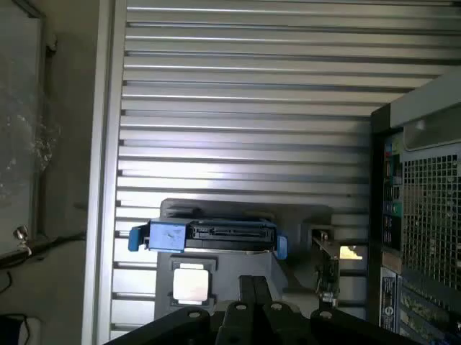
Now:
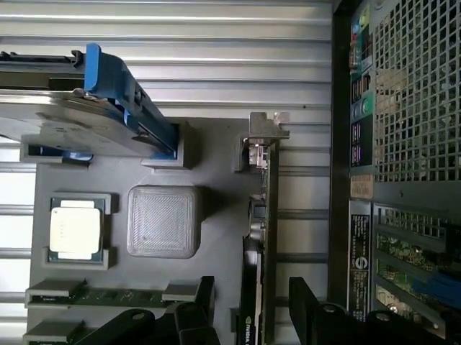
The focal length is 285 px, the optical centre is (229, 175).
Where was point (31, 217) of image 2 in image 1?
[154, 272]
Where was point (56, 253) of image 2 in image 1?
[177, 300]
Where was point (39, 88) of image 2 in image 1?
[247, 250]
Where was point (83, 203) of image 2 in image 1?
[195, 266]
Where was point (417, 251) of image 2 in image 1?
[430, 315]
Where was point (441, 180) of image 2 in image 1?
[447, 285]
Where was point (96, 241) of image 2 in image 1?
[206, 293]
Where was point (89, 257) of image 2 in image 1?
[200, 303]
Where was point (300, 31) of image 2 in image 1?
[346, 139]
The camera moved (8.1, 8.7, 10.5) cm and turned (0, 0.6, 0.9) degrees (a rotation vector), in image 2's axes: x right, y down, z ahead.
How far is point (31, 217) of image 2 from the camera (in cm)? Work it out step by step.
Match in image 1: (154, 272)
Lens distortion: small
Without the rotation = (154, 272) rotated by (0, -0.6, -0.9) degrees = (152, 273)
Parallax in x = 152 − 31 = 121 px
Pixels from centre = 152 − 229 = -77 px
Depth = (focal length × move right − pixels from centre × move ahead) ÷ parallax = (285 × 8.1 − (-77) × 10.5) ÷ 121 = (2308.5 − (-808.5)) ÷ 121 = 3117 ÷ 121 = 25.8 cm
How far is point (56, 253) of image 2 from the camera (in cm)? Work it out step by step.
Match in image 1: (177, 300)
Lens distortion: small
Without the rotation = (177, 300) rotated by (0, -0.6, -0.9) degrees = (176, 301)
Parallax in x = 176 − 56 = 120 px
Pixels from centre = 176 − 229 = -53 px
Depth = (focal length × move right − pixels from centre × move ahead) ÷ parallax = (285 × 8.1 − (-53) × 10.5) ÷ 120 = (2308.5 − (-556.5)) ÷ 120 = 2865 ÷ 120 = 23.9 cm
